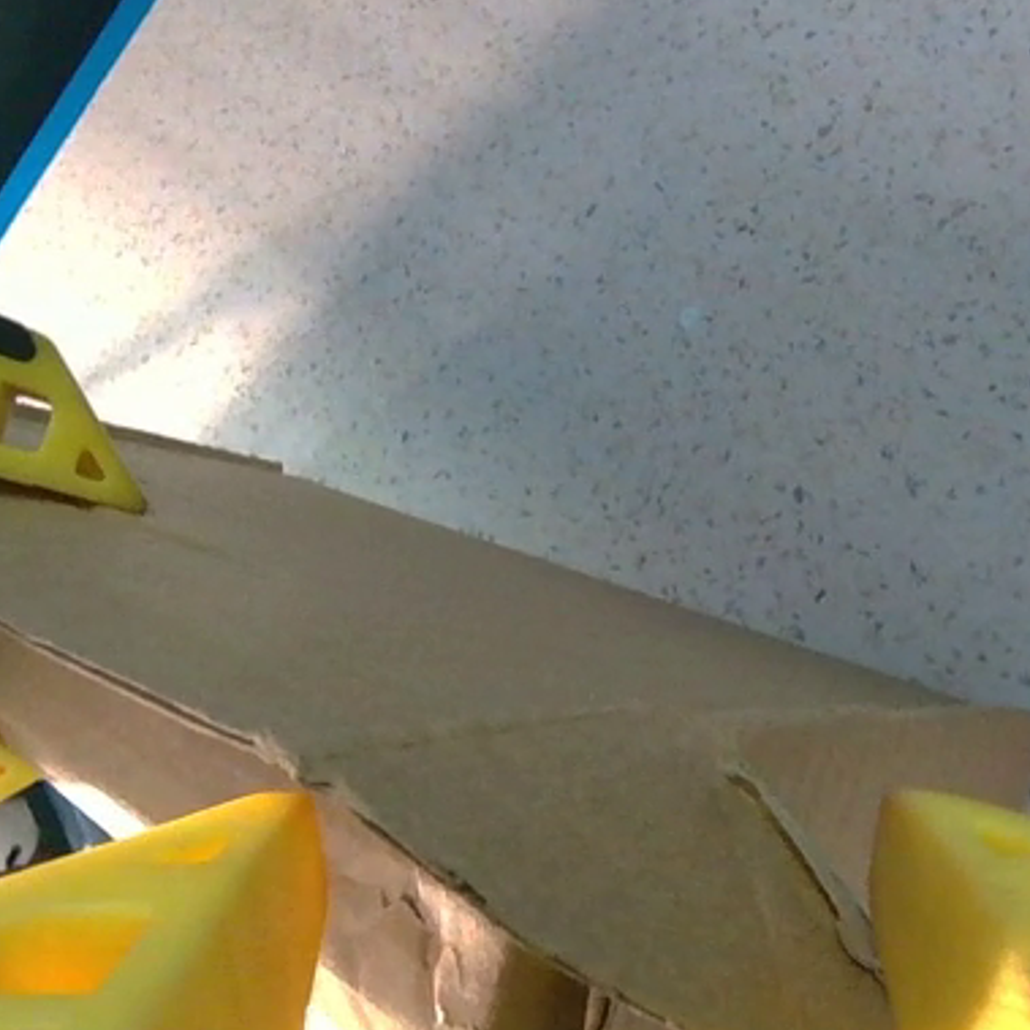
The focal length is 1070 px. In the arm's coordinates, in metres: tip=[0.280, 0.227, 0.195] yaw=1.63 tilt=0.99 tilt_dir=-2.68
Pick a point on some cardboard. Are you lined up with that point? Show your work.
Cardboard: at (604, 794)
Spot straight below the gripper: (596, 846)
Gap right in the image ≈ -0.002 m
Gap up in the image ≈ 0.004 m
Image right, in the arm's axes = (cos(yaw), sin(yaw)) = (cos(1.63), sin(1.63)) = (-0.059, 0.998)
Image up, in the arm's axes = (-sin(yaw), cos(yaw)) = (-0.998, -0.059)
Move = gap right × image right + gap up × image up = -0.002 × (-0.059, 0.998) + 0.004 × (-0.998, -0.059) = (-0.004, -0.002) m
Goal = tip + move = (0.280, 0.227) + (-0.004, -0.002) = (0.276, 0.225) m
Distance to move = √((-0.004)² + (-0.002)²) = 0.004 m
Lined up (within 0.02 m)? 0.004 < 0.02, so yes
